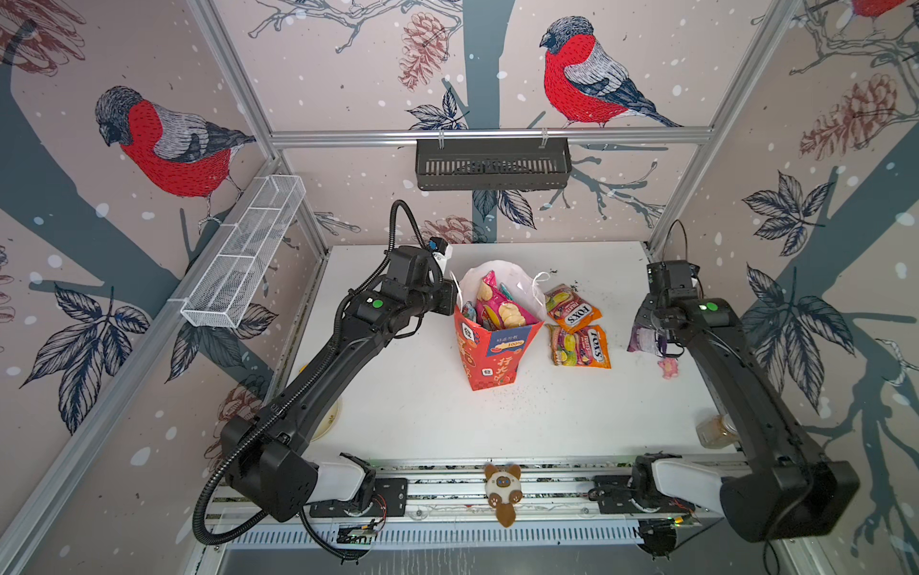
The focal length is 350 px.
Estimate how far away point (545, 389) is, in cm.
90.6
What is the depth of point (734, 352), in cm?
47.1
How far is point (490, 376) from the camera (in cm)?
83.2
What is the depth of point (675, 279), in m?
0.586
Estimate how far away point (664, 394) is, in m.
0.898
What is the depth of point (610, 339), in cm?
100.6
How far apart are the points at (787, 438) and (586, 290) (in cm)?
72.6
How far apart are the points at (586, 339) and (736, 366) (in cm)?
49.7
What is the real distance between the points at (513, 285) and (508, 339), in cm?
16.9
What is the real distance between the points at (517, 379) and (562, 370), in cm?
12.6
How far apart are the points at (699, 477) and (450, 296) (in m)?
0.493
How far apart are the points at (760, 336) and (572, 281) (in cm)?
48.9
